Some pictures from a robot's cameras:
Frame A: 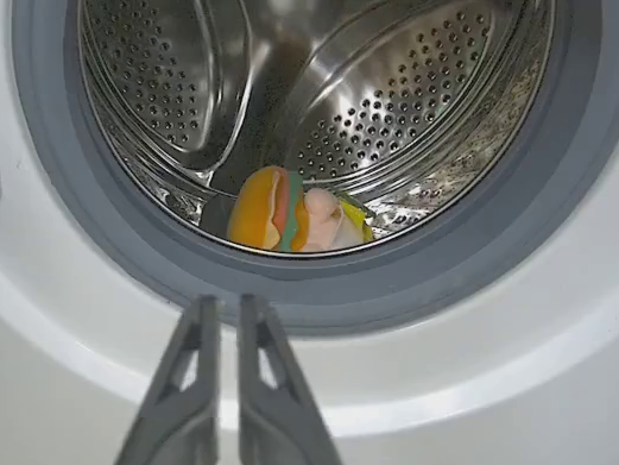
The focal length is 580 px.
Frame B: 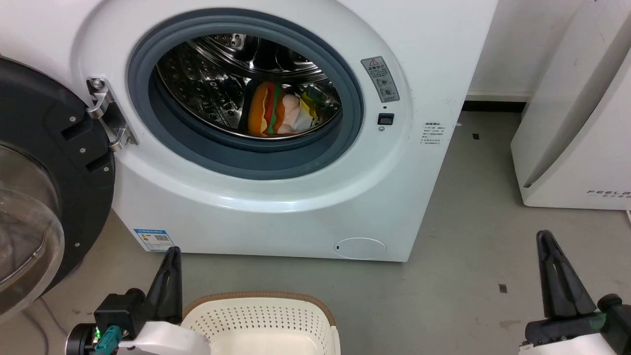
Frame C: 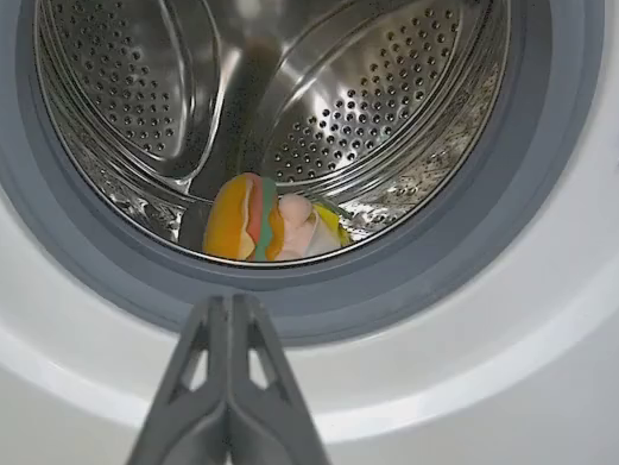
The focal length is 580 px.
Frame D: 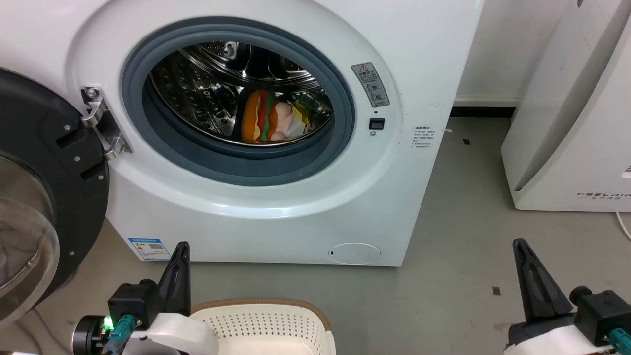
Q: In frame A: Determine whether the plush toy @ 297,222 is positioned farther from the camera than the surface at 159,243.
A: Yes
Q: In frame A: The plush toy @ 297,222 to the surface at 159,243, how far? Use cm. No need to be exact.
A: A straight line from the plush toy @ 297,222 to the surface at 159,243 would be 19 cm long.
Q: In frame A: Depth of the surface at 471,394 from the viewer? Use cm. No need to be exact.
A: The surface at 471,394 has a depth from the camera of 43 cm.
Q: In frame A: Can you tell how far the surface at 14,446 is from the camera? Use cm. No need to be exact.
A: The range from the camera to the surface at 14,446 is 43 cm.
